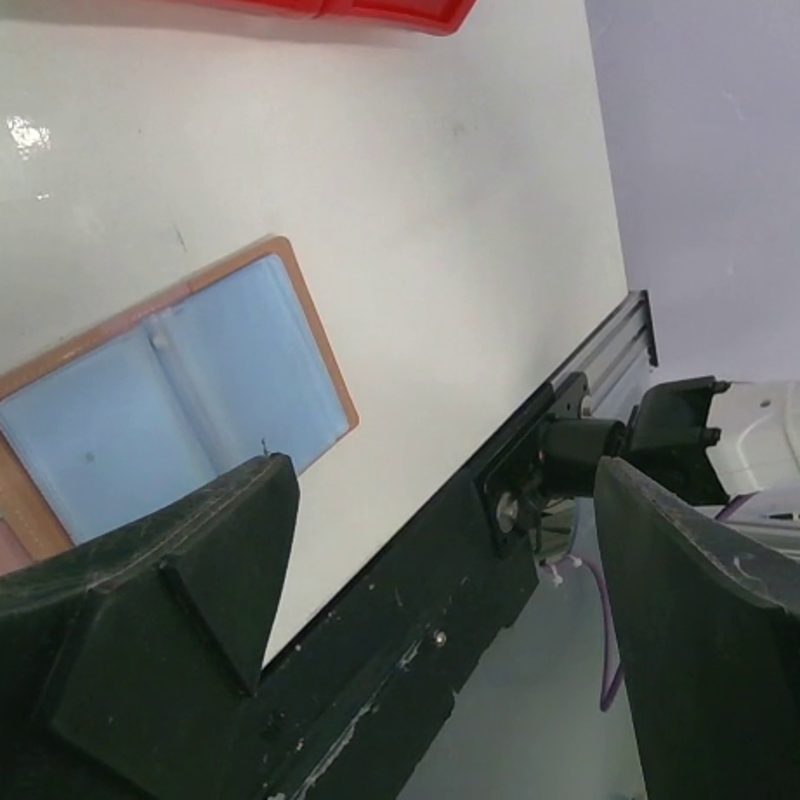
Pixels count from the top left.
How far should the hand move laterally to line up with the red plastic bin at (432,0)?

Left: 1.7 centimetres.

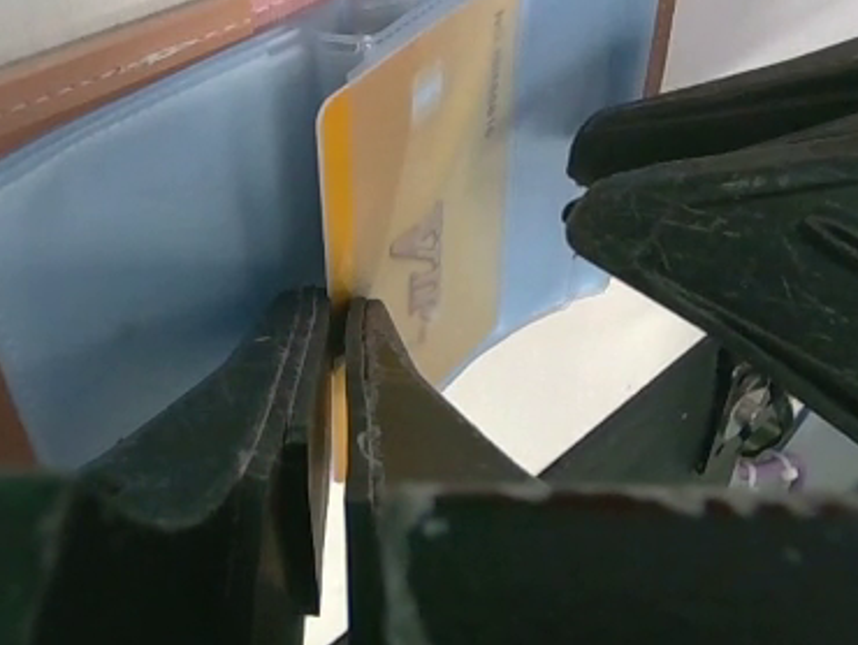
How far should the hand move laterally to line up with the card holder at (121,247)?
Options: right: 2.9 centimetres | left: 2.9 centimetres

left: 2.9 centimetres

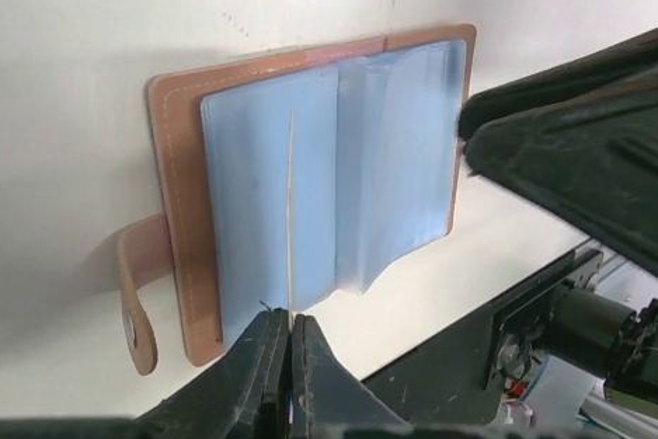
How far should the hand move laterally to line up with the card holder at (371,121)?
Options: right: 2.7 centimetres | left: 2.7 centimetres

right: 2.7 centimetres

